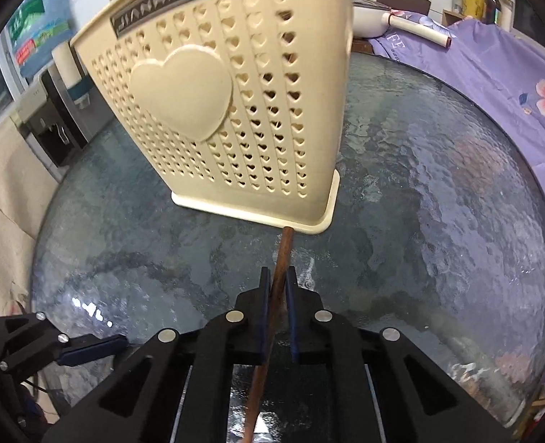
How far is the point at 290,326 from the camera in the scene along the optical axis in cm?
7.8

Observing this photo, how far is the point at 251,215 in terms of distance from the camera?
15.2cm

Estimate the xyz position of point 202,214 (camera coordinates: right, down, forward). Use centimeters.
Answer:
(-5.5, -0.5, 16.9)

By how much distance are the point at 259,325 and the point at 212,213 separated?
10.8 centimetres

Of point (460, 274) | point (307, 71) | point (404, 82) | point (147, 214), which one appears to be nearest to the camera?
point (307, 71)

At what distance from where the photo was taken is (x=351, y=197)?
0.159 meters

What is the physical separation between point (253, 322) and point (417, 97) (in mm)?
353

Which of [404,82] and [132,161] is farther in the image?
[404,82]

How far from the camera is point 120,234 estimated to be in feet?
0.564

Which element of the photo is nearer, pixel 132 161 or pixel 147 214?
pixel 147 214

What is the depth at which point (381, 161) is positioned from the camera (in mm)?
175

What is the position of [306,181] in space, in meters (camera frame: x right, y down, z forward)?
(0.016, -0.019, 0.106)

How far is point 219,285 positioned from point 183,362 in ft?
0.239

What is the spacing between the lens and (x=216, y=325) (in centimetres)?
7.5

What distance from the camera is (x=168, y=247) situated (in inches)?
6.19

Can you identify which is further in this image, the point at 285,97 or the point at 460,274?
the point at 460,274

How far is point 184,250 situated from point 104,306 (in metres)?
0.092

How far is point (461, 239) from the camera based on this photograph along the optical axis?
126mm

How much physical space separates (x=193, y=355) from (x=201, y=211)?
12.2cm

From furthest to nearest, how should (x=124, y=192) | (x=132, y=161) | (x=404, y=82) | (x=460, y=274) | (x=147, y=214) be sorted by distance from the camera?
(x=404, y=82), (x=132, y=161), (x=124, y=192), (x=147, y=214), (x=460, y=274)

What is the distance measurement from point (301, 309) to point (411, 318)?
80mm

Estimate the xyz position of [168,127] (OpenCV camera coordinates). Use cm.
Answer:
(-5.5, -4.8, 9.9)

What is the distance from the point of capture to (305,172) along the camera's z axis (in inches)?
3.94
